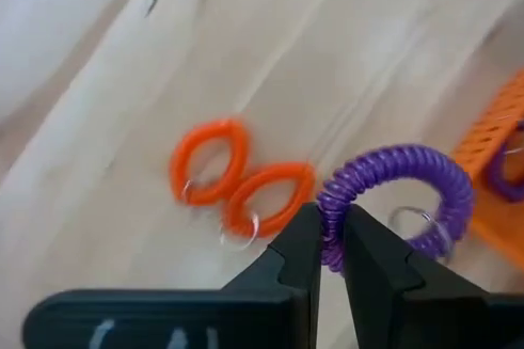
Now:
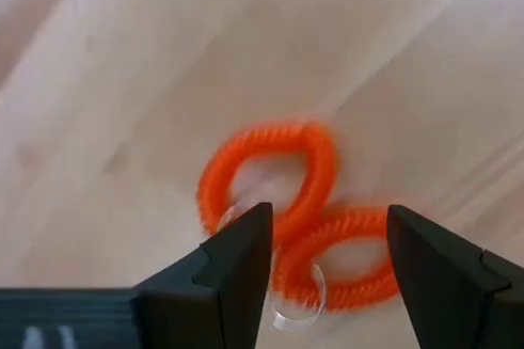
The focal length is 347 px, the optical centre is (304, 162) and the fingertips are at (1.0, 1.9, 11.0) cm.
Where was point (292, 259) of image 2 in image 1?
[232, 206]
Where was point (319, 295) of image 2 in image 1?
[253, 228]
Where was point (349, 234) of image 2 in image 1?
[264, 180]
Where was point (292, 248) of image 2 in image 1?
[231, 198]
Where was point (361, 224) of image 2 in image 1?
[269, 172]
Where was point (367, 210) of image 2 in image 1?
[273, 164]
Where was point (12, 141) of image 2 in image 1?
[41, 167]
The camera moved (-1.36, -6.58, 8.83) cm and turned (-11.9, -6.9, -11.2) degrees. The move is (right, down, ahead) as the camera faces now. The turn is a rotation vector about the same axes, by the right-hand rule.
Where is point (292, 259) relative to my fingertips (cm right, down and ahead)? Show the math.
Match in image 1: (232, 206)
Lens distortion: small
With the camera's turn undone = (232, 206) rotated by (11.9, 6.9, 11.2) degrees = (275, 123)
Parallax in y = 123 − 259 = -136 px
Pixels from centre = 123 − 162 = -39 px
Depth = (focal length × move down − pixels from centre × move ahead) ÷ parallax = (347 × (-6.58) − (-39) × 8.83) ÷ (-136) = (-2283.26 − (-344.37)) ÷ (-136) = -1938.89 ÷ (-136) = 14.3 cm
Right of the camera = (x − centre x) × depth ÷ focal length = (292 − 304) × 14.3 ÷ 347 = -0.5 cm
Down from the camera = (y − centre y) × depth ÷ focal length = (259 − 162) × 14.3 ÷ 347 = 4.0 cm
From the fingertips = (right, down, depth) − fingertips = (-0.5, 4.0, 14.3) − (1.0, 1.9, 11.0) = (-1.5, 2.1, 3.3) cm
Between the fingers? no
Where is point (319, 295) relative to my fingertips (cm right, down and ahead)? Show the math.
Match in image 1: (253, 228)
Lens distortion: small
With the camera's turn undone = (253, 228) rotated by (11.9, 6.9, 11.2) degrees = (291, 148)
Parallax in y = 148 − 295 = -147 px
Pixels from centre = 148 − 162 = -14 px
Depth = (focal length × move down − pixels from centre × move ahead) ÷ parallax = (347 × (-6.58) − (-14) × 8.83) ÷ (-147) = (-2283.26 − (-123.62)) ÷ (-147) = -2159.64 ÷ (-147) = 14.7 cm
Right of the camera = (x − centre x) × depth ÷ focal length = (319 − 304) × 14.7 ÷ 347 = 0.6 cm
Down from the camera = (y − centre y) × depth ÷ focal length = (295 − 162) × 14.7 ÷ 347 = 5.6 cm
From the fingertips = (right, down, depth) − fingertips = (0.6, 5.6, 14.7) − (1.0, 1.9, 11.0) = (-0.4, 3.7, 3.7) cm
Between the fingers? no
